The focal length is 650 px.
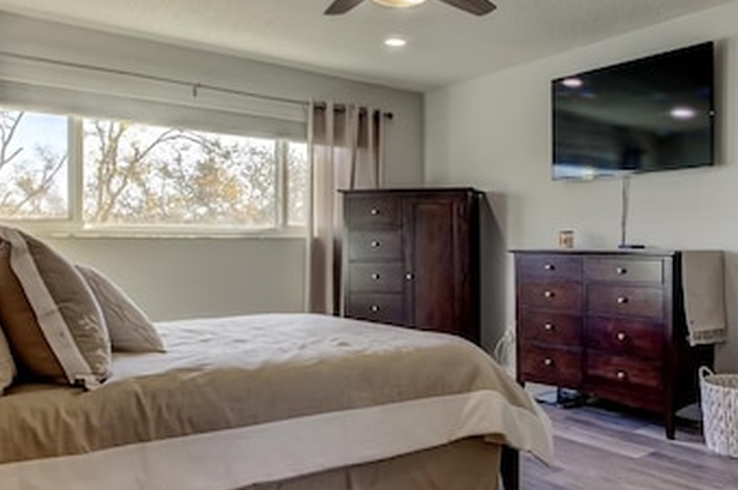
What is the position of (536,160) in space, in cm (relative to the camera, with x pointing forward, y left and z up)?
(469, -126, 64)

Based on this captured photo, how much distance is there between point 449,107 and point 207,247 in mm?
2254

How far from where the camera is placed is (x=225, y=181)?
511cm

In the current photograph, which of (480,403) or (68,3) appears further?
(68,3)

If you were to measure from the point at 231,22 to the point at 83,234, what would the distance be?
1616 millimetres

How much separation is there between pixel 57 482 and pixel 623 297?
2.77 meters

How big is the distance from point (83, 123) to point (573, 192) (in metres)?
3.26

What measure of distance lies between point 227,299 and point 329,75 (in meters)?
1.91

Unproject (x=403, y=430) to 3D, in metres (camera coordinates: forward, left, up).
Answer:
(2.21, -0.13, -0.62)

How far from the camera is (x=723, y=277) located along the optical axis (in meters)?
3.38

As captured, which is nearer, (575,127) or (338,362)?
(338,362)

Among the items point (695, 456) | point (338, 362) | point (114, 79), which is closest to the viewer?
point (338, 362)

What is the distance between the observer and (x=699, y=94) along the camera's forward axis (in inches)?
134

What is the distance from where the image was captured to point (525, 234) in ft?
15.8

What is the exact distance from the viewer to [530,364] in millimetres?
4091

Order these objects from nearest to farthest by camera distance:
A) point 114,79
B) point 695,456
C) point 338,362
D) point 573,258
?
point 338,362
point 695,456
point 573,258
point 114,79

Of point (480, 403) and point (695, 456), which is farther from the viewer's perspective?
point (695, 456)

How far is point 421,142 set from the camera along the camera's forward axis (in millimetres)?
5852

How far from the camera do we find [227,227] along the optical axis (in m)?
5.09

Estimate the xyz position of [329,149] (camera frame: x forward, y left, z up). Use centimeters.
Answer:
(524, 27, 76)

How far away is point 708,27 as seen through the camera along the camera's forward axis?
3.45 meters

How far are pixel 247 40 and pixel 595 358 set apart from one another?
3.07m

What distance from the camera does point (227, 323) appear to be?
122 inches
